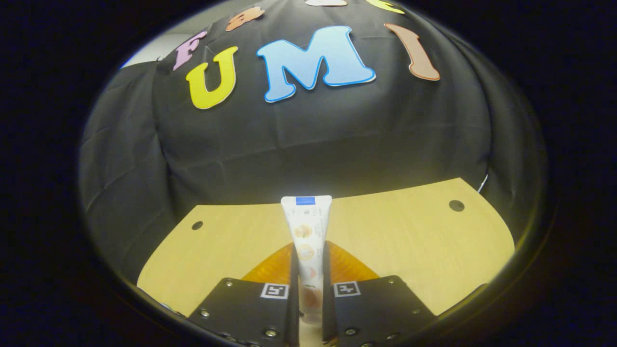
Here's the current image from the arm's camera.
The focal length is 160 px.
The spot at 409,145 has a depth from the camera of 42.3cm.
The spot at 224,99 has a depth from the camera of 46.8cm.
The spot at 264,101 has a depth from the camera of 45.3cm.
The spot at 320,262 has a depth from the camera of 11.9cm.
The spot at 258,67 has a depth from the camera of 39.9cm.
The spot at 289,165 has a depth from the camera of 52.8cm.
